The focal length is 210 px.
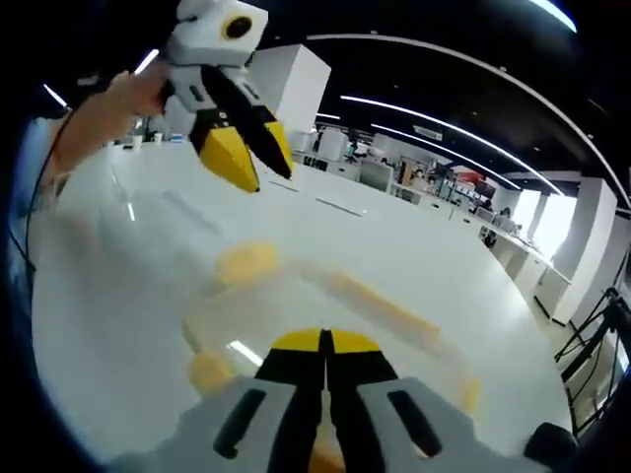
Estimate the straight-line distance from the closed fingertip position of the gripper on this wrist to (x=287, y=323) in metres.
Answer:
0.044

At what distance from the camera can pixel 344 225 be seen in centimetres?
37.8

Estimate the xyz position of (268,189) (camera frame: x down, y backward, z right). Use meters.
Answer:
(-0.119, -0.468, -0.138)

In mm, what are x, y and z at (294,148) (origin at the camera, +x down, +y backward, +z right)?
(-1311, -2744, -467)

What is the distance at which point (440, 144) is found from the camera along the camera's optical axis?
15.282ft

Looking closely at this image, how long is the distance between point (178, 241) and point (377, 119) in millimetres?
6171

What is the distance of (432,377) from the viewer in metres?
0.118

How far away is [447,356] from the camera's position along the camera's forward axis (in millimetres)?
141

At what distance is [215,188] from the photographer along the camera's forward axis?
0.384 meters

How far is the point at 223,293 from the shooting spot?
0.490ft

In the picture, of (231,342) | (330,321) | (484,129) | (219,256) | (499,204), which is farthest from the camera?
(499,204)

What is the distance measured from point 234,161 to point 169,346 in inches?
4.83

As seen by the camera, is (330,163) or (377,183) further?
(330,163)

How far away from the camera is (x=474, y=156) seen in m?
4.394

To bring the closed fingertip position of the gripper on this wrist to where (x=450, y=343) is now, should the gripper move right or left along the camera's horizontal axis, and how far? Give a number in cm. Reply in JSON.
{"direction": "right", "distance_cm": 10.7}

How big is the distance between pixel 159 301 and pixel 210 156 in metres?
0.112

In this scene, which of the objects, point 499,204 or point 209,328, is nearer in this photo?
point 209,328

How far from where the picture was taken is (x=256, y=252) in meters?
0.217

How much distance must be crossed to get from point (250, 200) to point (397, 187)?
6.780 feet

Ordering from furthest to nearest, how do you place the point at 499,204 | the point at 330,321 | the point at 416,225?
the point at 499,204, the point at 416,225, the point at 330,321

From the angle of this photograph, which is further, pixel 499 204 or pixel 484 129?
pixel 499 204

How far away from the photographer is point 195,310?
4.84 inches

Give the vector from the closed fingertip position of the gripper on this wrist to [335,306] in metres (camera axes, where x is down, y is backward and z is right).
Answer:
(0.003, -0.047, -0.004)

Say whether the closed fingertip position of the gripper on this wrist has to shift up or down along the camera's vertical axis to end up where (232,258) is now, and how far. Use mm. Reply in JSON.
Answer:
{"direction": "up", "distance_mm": 36}

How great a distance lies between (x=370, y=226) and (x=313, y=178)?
17.25 inches

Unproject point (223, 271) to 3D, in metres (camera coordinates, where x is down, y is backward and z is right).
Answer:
(0.029, -0.173, -0.095)

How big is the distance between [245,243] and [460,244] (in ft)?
1.885
